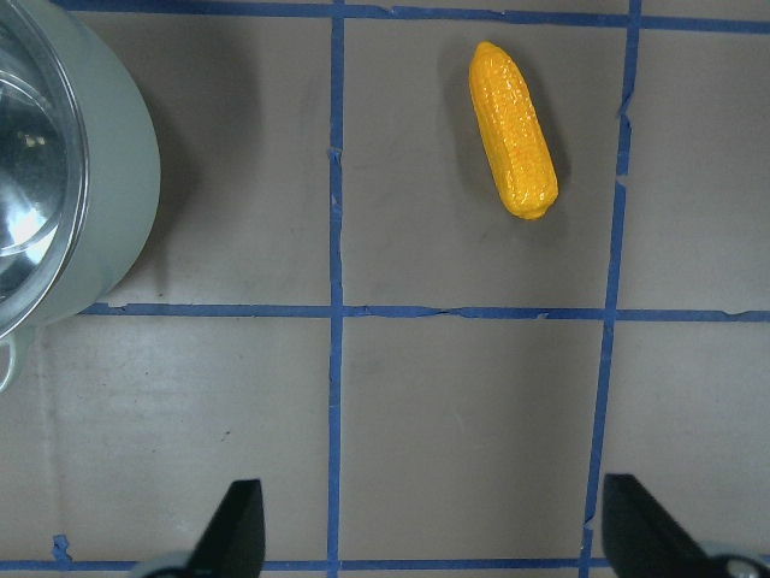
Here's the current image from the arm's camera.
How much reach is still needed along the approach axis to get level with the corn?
Approx. 0.271 m.

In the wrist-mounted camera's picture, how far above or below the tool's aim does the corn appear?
Moving 0.149 m up aligns it.

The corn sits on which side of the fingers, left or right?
That's right.

